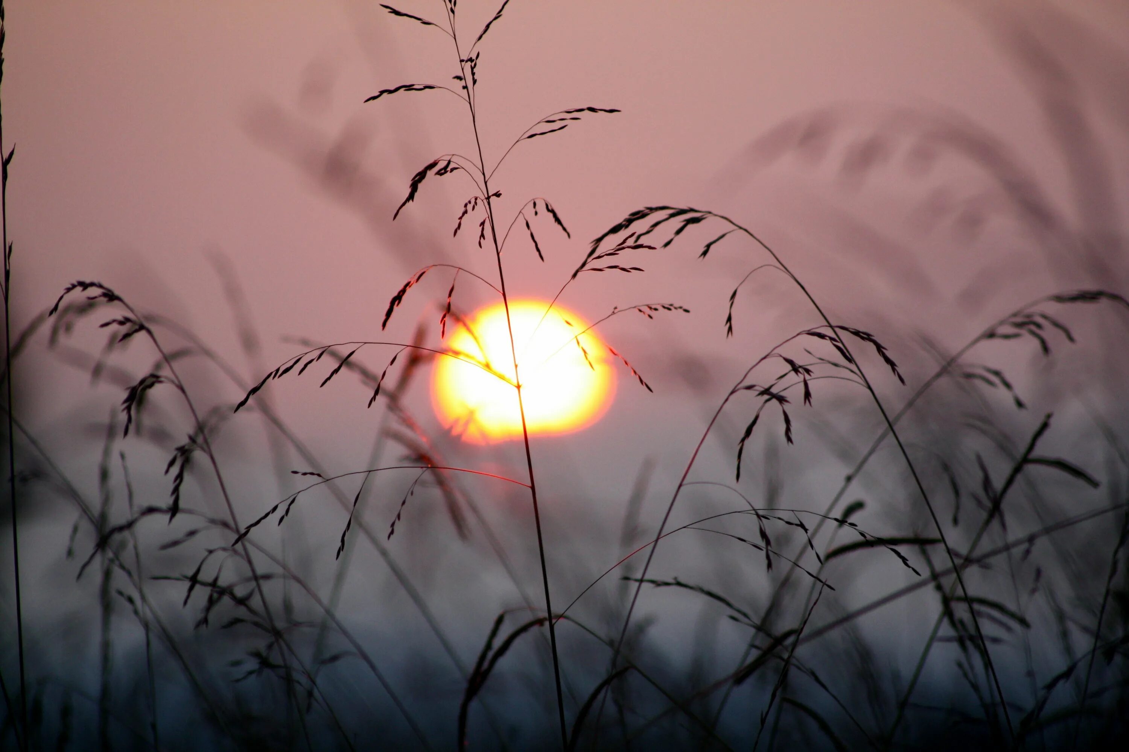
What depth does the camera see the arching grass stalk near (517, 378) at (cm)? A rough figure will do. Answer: roughly 38 centimeters
